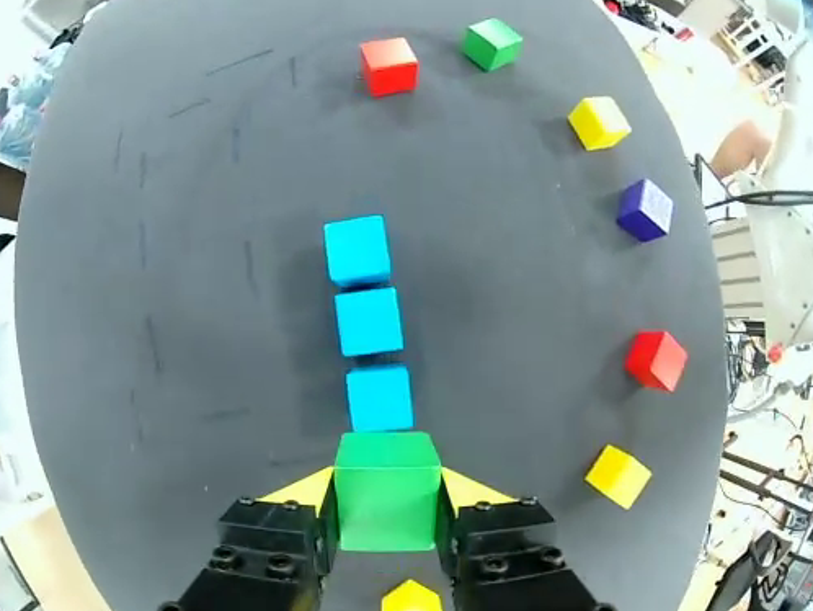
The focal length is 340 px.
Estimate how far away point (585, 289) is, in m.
0.196
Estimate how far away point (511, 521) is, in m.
0.068
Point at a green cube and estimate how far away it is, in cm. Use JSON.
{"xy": [387, 472], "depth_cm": 9.3}
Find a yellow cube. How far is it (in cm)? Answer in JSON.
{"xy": [619, 474], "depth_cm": 17.2}
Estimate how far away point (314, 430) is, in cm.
19.8
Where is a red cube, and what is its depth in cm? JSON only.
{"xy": [390, 64], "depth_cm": 16.1}
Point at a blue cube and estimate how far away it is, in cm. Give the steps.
Pixel: (368, 314)
Edges: (337, 326), (399, 318)
Span in the image = sqrt((399 - 337)^2 + (326 - 318)^2) = 63 px
Physical span ≈ 3.0 cm
Distance from the camera = focal length * physical span / span in the image = 340 * 3.0 / 63 = 16.2 cm
